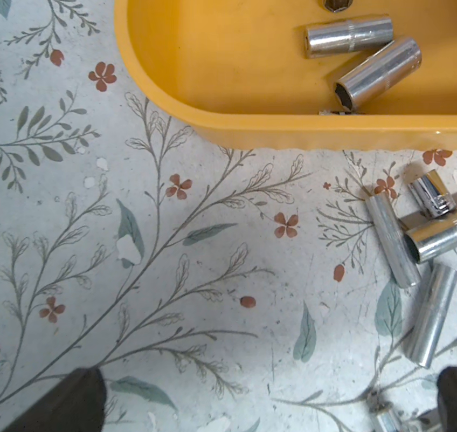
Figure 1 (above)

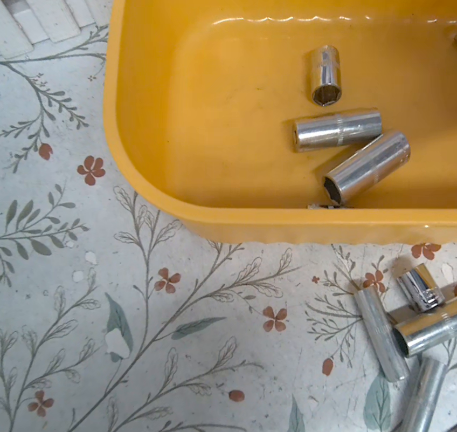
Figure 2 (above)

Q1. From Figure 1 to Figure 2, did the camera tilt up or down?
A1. Up.

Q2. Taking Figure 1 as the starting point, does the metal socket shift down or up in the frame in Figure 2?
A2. Down.

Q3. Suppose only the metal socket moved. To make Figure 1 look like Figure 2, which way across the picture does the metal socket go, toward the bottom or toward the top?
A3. Toward the bottom.

